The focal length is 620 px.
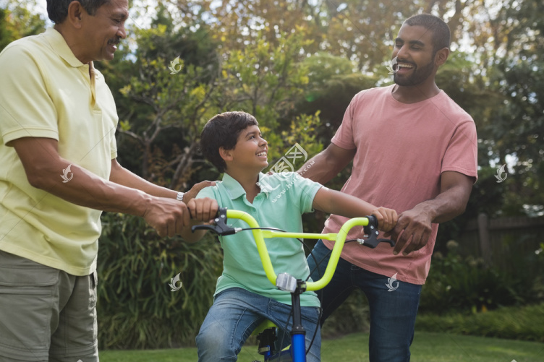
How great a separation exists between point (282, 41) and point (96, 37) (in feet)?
17.2

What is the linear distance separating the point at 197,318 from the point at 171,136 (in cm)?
342

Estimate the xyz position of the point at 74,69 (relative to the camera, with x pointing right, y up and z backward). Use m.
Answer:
(-0.77, 0.43, -2.39)

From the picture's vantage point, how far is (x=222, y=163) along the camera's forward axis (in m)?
2.91

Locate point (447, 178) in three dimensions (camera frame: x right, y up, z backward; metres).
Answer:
(0.85, 0.01, -2.95)

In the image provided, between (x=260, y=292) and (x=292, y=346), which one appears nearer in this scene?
(x=292, y=346)

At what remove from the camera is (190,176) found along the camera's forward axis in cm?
843

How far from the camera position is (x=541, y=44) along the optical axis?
12427mm

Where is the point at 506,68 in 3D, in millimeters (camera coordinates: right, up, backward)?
(4260, 2054, -11088)

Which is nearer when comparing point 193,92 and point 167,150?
point 193,92

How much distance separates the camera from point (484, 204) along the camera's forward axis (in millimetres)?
12046

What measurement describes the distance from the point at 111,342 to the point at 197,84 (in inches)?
150

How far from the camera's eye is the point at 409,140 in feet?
10.0

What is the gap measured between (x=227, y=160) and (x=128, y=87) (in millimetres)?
4891

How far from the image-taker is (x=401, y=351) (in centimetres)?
295

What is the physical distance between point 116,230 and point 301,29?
11.4ft

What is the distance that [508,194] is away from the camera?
44.8 ft

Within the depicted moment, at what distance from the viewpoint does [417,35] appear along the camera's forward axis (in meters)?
3.20

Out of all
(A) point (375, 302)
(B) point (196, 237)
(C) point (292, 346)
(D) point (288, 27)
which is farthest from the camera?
(D) point (288, 27)

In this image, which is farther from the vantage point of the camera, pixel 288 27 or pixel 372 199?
pixel 288 27

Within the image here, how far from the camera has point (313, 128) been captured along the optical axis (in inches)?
289

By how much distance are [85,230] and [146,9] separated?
1058 centimetres

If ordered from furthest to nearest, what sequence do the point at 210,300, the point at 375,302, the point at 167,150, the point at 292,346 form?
the point at 167,150 → the point at 210,300 → the point at 375,302 → the point at 292,346
